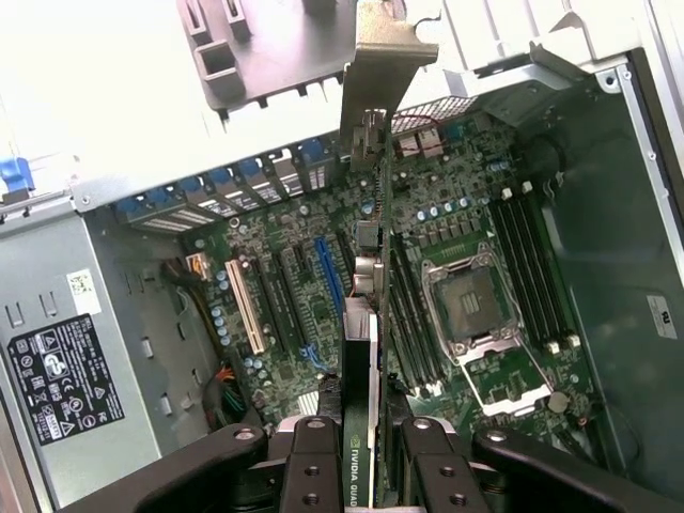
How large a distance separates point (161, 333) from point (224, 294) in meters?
0.09

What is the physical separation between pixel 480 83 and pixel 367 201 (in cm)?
15.6

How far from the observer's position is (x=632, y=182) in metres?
0.26

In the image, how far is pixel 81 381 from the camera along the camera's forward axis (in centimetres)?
23.9

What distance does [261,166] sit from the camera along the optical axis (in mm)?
277

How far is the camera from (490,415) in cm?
34.4

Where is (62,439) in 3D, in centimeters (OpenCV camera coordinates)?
(-16.0, 10.3, 23.9)

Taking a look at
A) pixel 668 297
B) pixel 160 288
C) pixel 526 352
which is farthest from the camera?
pixel 526 352

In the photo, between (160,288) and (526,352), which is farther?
(526,352)

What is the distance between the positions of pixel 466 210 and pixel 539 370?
15.4 cm

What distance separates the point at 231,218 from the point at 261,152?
0.16 meters

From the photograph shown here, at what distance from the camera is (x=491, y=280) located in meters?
0.39

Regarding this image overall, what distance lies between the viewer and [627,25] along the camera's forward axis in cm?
24.4

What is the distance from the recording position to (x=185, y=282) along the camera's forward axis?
1.094 ft

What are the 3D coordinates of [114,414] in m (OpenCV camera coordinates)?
(-0.130, 0.088, 0.240)

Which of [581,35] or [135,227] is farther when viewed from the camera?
[135,227]

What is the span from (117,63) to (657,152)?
451 millimetres

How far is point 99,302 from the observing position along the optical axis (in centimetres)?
23.9

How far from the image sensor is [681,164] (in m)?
0.24

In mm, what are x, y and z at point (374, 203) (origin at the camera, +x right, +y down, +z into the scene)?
(31, -53, 388)

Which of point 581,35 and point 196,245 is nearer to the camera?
point 581,35

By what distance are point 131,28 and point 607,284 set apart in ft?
1.60

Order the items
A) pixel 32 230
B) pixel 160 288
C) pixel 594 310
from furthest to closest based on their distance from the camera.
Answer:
pixel 594 310
pixel 160 288
pixel 32 230
